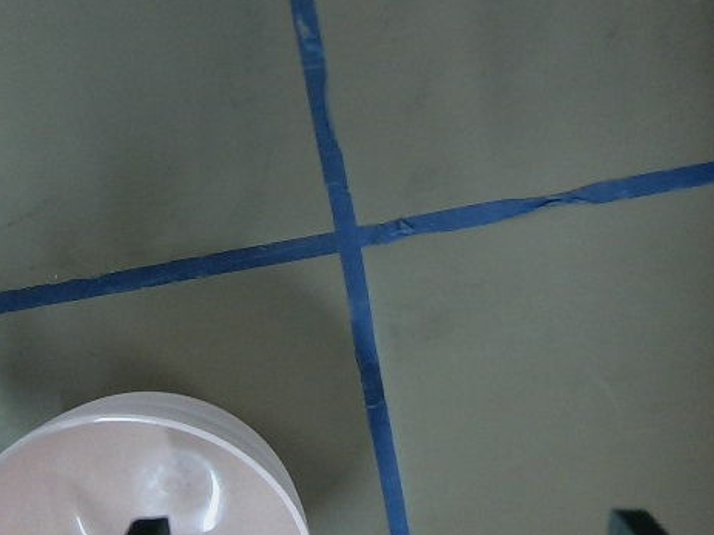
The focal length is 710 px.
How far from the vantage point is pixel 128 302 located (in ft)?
1.134

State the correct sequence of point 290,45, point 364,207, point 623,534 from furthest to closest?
point 364,207
point 290,45
point 623,534

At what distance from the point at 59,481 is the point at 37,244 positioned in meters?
0.122

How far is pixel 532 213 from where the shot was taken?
0.339 m

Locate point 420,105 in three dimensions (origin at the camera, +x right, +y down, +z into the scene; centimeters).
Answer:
(2.9, -7.3, 32.4)

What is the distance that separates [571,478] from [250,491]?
16.7 cm

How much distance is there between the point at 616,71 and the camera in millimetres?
322

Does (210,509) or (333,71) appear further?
(210,509)

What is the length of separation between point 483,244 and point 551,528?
16.3cm

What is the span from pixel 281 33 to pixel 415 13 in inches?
2.34

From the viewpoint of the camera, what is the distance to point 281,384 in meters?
0.360

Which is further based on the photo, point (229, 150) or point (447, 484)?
point (447, 484)

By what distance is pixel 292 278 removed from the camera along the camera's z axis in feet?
1.130

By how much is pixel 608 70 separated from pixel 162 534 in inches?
10.89

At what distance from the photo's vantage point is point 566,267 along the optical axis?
1.137ft

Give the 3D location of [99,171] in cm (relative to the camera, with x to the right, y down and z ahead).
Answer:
(-12.0, -4.4, 32.8)

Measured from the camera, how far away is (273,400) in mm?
362

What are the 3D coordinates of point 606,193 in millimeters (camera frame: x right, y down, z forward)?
(117, -35, 337)

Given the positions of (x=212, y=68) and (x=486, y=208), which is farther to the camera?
(x=486, y=208)

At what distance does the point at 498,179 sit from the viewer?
33.4cm

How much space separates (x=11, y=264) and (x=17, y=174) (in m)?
0.044

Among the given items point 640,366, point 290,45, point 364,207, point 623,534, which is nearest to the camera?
point 623,534

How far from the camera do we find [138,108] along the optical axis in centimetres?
32.0
